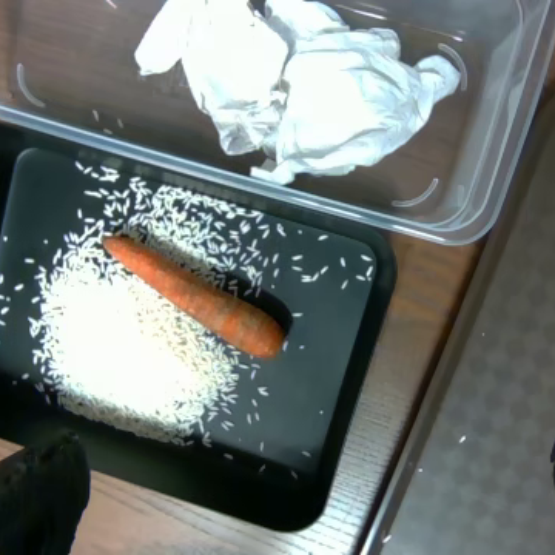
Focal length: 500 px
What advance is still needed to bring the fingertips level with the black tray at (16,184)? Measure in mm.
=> Around 255 millimetres forward.
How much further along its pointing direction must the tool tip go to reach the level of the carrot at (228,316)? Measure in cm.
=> Around 18.9 centimetres to go.
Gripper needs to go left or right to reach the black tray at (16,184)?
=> It's left for the black tray at (16,184).
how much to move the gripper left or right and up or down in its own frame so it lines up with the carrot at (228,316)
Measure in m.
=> Shift 0.052 metres left and 0.081 metres down.
